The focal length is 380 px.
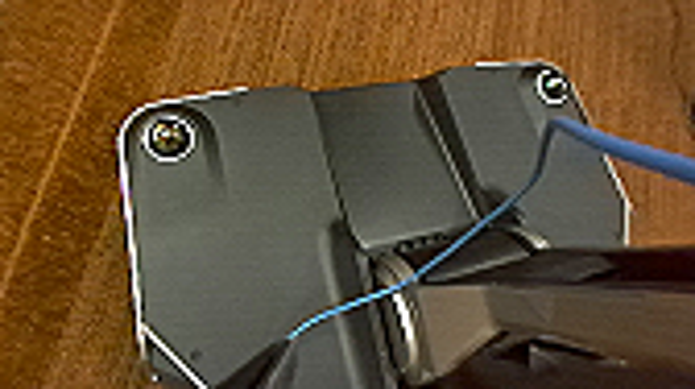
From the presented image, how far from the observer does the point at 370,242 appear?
479mm

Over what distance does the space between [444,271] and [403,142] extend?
22.1 cm

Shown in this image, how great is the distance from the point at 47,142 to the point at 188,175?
0.417m

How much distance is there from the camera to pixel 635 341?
6.62 inches

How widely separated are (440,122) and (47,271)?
2.204 ft

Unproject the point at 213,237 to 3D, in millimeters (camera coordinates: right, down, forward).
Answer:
(-146, 47, 409)

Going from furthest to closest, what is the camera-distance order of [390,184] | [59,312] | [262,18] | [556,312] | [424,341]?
[262,18] > [59,312] > [390,184] > [424,341] > [556,312]

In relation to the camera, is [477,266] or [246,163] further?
[246,163]

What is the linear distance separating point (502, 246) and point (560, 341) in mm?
178

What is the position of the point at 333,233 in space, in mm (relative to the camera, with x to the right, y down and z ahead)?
(-16, 45, 427)

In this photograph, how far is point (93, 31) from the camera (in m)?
0.698

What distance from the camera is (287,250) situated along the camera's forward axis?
16.37 inches

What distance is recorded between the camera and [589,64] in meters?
1.005

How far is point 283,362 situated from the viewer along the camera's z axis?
0.366 feet

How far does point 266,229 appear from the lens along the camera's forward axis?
42.0 centimetres

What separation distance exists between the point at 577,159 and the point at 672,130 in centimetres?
73.6

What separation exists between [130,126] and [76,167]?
1.058ft

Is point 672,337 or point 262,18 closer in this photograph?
point 672,337

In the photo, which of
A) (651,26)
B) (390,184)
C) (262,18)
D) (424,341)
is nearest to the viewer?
(424,341)

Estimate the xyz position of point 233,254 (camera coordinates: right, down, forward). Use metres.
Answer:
(-0.123, 0.065, 0.408)

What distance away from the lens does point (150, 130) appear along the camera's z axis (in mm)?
423

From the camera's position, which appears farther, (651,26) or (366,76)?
(651,26)

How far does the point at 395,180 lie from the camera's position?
1.666ft
